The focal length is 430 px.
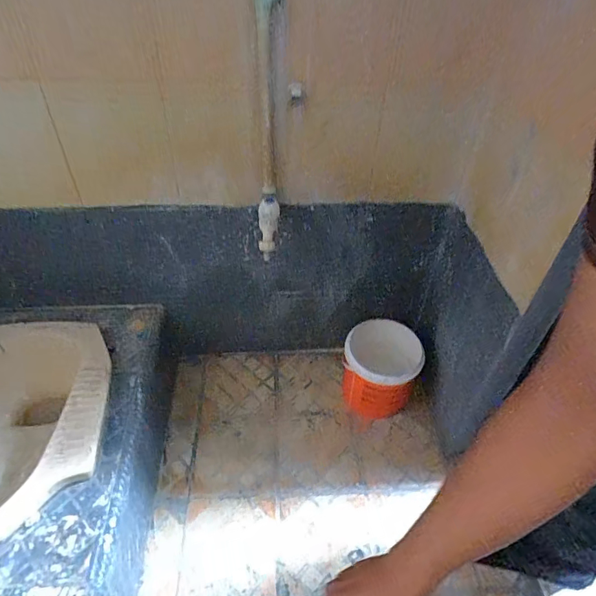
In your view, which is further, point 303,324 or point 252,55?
point 303,324

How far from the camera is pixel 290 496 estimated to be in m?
1.006

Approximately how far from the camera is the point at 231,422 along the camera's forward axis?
115.5cm

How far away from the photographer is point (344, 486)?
1028 millimetres

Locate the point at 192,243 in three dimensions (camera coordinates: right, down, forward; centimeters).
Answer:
(-25.6, -13.3, 103.7)

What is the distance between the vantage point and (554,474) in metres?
0.385

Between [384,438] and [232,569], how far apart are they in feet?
1.573

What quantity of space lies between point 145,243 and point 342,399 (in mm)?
661

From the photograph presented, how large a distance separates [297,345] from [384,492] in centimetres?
48.2

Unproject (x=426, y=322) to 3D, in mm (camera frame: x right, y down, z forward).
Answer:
(336, 63, 1110)

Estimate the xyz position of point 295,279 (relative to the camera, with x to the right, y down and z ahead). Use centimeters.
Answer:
(-0.6, -5.0, 115.6)

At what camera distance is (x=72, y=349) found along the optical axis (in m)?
1.035

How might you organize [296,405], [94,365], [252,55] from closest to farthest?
[252,55]
[94,365]
[296,405]

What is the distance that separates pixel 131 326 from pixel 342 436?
62.9 cm

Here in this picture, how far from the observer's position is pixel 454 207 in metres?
1.013

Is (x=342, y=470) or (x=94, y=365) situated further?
(x=342, y=470)

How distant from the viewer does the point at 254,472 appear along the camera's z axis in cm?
105.2

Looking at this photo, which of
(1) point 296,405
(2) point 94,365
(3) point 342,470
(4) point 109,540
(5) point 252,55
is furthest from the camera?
(1) point 296,405

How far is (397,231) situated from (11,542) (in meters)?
0.974

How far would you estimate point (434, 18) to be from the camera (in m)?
0.748

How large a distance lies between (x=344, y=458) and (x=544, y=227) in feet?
2.353

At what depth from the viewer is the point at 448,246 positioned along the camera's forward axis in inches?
41.20

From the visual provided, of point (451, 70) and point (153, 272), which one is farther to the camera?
point (153, 272)
